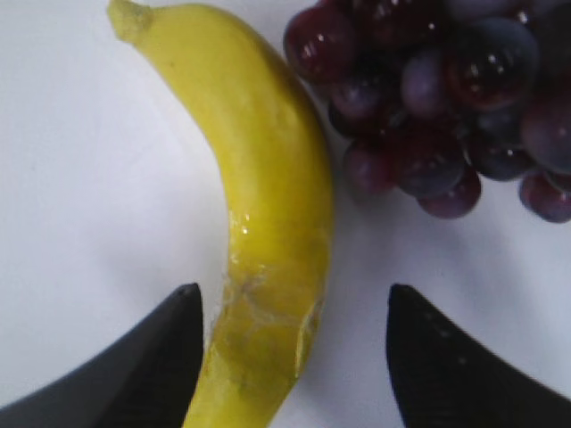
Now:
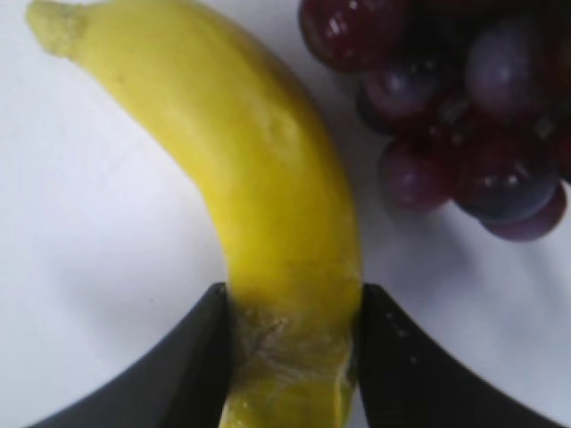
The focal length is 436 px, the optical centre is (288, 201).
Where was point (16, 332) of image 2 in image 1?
[44, 300]
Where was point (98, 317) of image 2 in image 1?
[115, 289]
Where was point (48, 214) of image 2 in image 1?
[82, 199]
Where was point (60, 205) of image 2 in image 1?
[92, 191]
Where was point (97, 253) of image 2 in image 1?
[120, 233]
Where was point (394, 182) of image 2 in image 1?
[358, 172]
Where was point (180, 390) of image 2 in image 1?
on the gripper
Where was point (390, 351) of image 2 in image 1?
on the gripper
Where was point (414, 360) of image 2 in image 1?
on the gripper
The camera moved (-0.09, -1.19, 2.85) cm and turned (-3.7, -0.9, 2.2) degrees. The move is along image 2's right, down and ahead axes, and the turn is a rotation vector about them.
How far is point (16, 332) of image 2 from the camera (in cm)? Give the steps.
Same point in image 1: (44, 300)
Lens distortion: small
Corrected for the turn = (44, 300) rotated by (3.7, 0.9, -2.2) degrees = (59, 279)
Disparity in y = 279 - 332 = -53 px
Pixels from centre = 279 - 201 = 78 px
Depth = (focal length * move down - pixels from centre * move ahead) / disparity = (436 * (-1.19) - 78 * 2.85) / (-53) = (-518.84 - 222.3) / (-53) = -741.14 / (-53) = 14.0 cm
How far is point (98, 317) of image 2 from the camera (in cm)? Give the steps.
Same point in image 1: (115, 289)
Lens distortion: small
Corrected for the turn = (115, 289) rotated by (3.7, 0.9, -2.2) degrees = (128, 266)
Disparity in y = 266 - 317 = -51 px
Pixels from centre = 266 - 201 = 65 px
Depth = (focal length * move down - pixels from centre * move ahead) / disparity = (436 * (-1.19) - 65 * 2.85) / (-51) = (-518.84 - 185.25) / (-51) = -704.09 / (-51) = 13.8 cm
